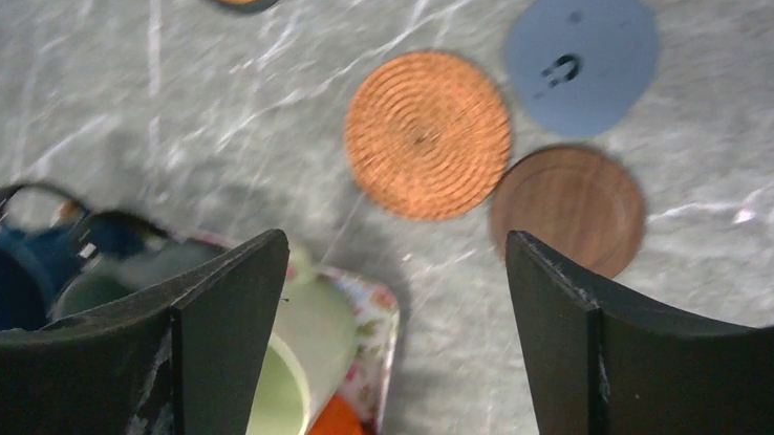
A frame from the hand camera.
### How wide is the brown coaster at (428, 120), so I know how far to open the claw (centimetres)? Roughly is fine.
Measured across, the brown coaster at (428, 120) comes to 11 centimetres.

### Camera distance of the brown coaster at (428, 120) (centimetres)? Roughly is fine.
The depth of the brown coaster at (428, 120) is 29 centimetres.

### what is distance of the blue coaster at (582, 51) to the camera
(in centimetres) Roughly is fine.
The blue coaster at (582, 51) lies at roughly 26 centimetres from the camera.

